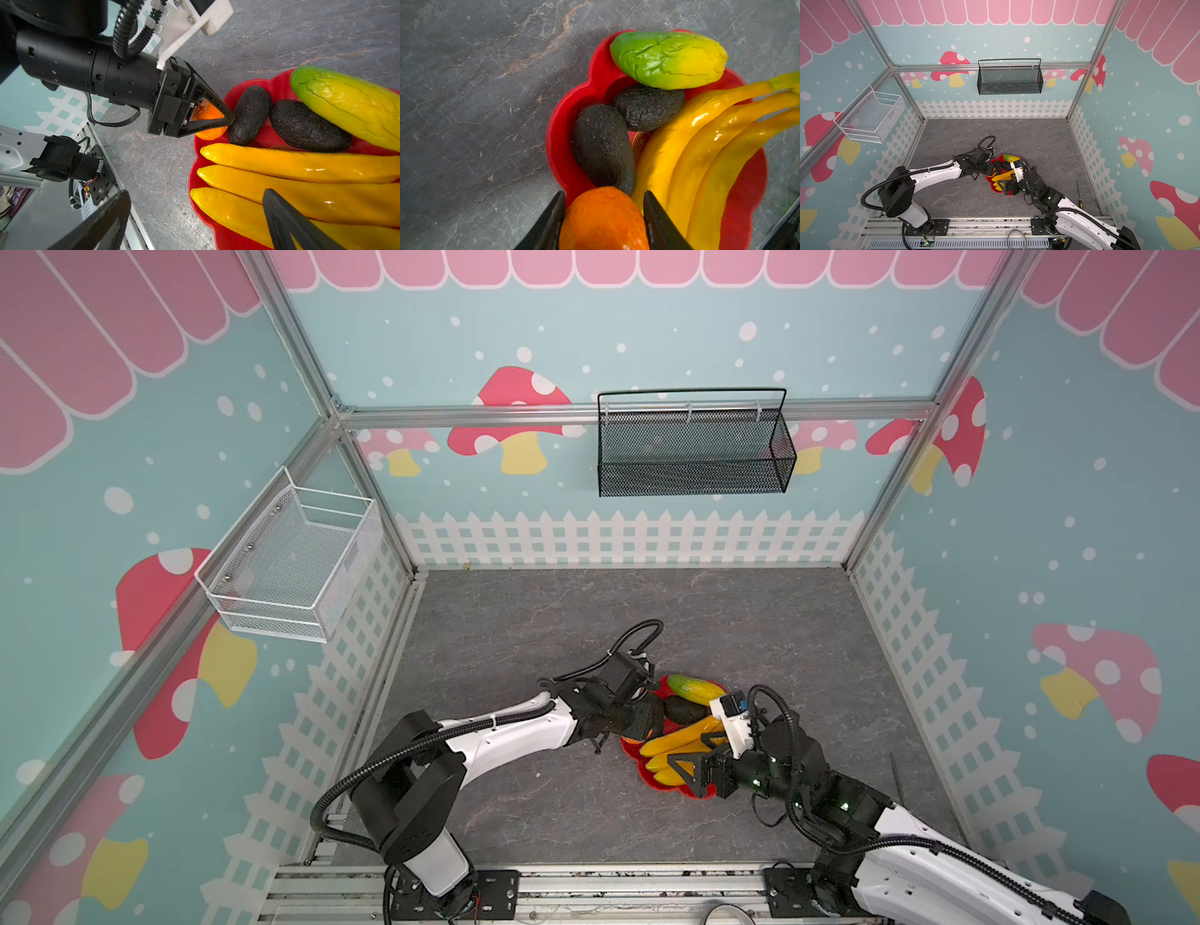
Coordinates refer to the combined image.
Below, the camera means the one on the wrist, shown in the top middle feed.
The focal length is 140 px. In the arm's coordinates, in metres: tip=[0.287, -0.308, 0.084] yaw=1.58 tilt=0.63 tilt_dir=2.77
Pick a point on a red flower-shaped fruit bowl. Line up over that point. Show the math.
Red flower-shaped fruit bowl: pixel (560, 138)
Going straight down, the gripper lands at: (600, 202)
Offset right in the picture ≈ -0.028 m
Offset up in the picture ≈ 0.040 m
Picture right, in the arm's axes = (cos(yaw), sin(yaw)) = (cos(1.58), sin(1.58)) = (-0.009, 1.000)
Picture up, in the arm's axes = (-sin(yaw), cos(yaw)) = (-1.000, -0.009)
Move = offset right × picture right + offset up × picture up = -0.028 × (-0.009, 1.000) + 0.040 × (-1.000, -0.009) = (-0.040, -0.028) m
New position = tip + move = (0.287, -0.308) + (-0.040, -0.028) = (0.247, -0.336) m
Distance to move = √((-0.040)² + (-0.028)²) = 0.049 m
Lined up before the move (within 0.02 m)? 0.049 ≥ 0.02, so no
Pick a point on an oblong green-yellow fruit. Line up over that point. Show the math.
Oblong green-yellow fruit: pixel (668, 58)
Going straight down, the gripper lands at: (600, 202)
Offset right in the picture ≈ 0.055 m
Offset up in the picture ≈ 0.099 m
Picture right, in the arm's axes = (cos(yaw), sin(yaw)) = (cos(1.58), sin(1.58)) = (-0.009, 1.000)
Picture up, in the arm's axes = (-sin(yaw), cos(yaw)) = (-1.000, -0.009)
Move = offset right × picture right + offset up × picture up = 0.055 × (-0.009, 1.000) + 0.099 × (-1.000, -0.009) = (-0.099, 0.054) m
New position = tip + move = (0.287, -0.308) + (-0.099, 0.054) = (0.188, -0.254) m
Distance to move = √((-0.099)² + 0.054²) = 0.113 m
Lined up before the move (within 0.02 m)? 0.113 ≥ 0.02, so no
